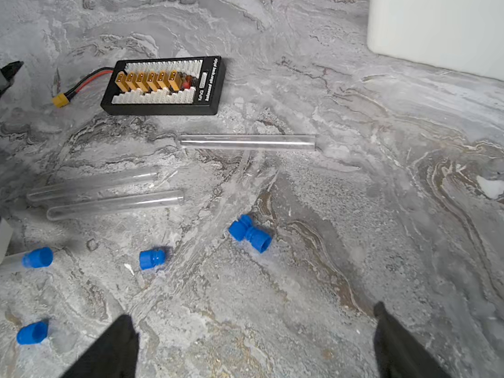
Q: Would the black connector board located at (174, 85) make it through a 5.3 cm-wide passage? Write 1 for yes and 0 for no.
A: 0
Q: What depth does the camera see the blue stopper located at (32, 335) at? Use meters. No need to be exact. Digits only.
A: 0.27
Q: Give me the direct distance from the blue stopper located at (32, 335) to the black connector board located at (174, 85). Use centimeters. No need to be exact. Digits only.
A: 26
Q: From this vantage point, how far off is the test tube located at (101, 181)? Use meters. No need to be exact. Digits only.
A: 0.34
